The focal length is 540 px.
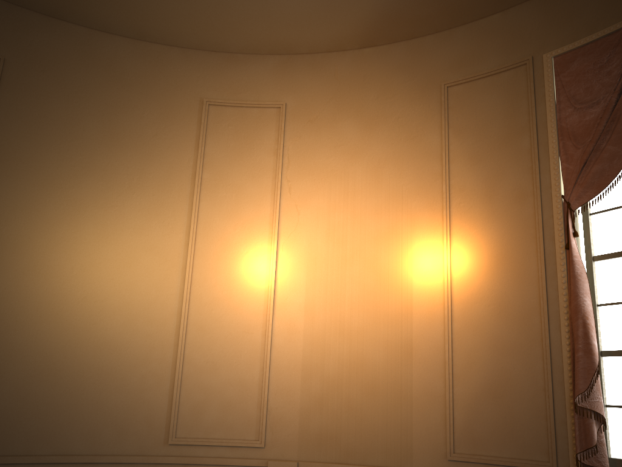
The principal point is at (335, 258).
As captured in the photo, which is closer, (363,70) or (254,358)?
(254,358)

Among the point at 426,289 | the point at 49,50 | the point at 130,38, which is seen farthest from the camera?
the point at 130,38

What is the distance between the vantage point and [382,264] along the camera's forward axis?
13.5ft

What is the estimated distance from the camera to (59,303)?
157 inches

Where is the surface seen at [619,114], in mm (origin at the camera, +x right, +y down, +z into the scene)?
(1766, -893, 3350)

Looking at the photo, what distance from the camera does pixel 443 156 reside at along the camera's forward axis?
4.11 metres

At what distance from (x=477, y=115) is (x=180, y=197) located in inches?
95.8

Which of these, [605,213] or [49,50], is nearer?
[605,213]

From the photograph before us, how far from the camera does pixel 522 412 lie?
3423mm

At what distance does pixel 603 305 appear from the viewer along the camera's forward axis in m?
3.47

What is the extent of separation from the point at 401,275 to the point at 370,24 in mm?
2042

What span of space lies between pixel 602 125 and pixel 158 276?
3334mm

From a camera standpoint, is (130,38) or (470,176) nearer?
(470,176)

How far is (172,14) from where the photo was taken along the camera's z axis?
14.1ft

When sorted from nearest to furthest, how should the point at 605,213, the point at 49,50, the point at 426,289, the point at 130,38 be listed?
the point at 605,213, the point at 426,289, the point at 49,50, the point at 130,38

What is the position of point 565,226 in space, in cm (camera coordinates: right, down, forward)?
(149, -21, 350)

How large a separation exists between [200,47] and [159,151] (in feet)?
3.38

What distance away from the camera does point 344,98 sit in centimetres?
457

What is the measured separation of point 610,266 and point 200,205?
10.1 feet

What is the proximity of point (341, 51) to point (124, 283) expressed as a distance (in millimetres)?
2652

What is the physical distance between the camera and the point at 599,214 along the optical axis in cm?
360

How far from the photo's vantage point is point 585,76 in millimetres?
3564

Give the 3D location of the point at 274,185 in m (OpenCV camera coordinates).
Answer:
(-0.51, -0.61, 4.47)
